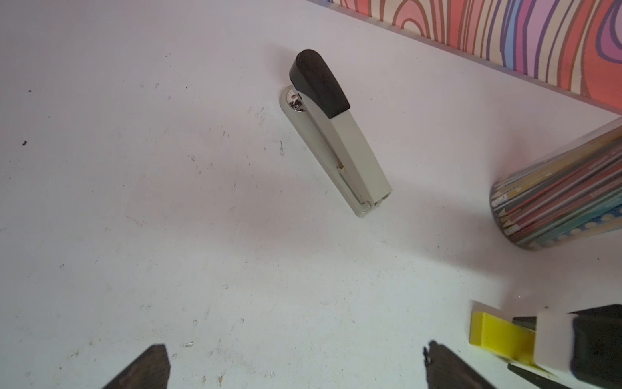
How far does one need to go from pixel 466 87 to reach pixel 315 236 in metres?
0.282

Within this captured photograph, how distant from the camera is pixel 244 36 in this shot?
31.1 centimetres

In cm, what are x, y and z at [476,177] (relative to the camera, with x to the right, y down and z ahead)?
(18.7, -1.7, 32.0)

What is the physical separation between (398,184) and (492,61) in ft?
0.917

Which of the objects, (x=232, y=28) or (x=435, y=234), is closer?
(x=435, y=234)

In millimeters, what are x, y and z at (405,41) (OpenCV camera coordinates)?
(122, -186, 370)

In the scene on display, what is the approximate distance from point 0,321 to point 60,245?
5.7 centimetres

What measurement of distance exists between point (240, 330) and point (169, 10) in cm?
32.4

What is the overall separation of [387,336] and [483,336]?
8.6 centimetres

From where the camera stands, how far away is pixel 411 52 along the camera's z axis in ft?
1.201

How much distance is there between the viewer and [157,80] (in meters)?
0.266

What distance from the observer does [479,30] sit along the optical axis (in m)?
0.393

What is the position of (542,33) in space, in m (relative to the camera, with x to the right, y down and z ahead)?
(0.304, -0.198, 0.385)

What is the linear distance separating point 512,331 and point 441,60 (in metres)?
0.308

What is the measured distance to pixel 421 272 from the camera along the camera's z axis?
26.2 cm

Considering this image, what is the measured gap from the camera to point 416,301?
251 millimetres

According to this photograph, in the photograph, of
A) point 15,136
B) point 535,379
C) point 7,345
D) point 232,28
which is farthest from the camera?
point 232,28

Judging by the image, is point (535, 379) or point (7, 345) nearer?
point (7, 345)

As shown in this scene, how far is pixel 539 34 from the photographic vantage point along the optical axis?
1.268 feet

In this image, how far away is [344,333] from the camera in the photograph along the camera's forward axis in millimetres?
226

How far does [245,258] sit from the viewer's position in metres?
0.227

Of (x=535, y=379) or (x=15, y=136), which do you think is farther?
(x=535, y=379)

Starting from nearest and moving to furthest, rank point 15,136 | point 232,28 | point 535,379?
point 15,136
point 535,379
point 232,28
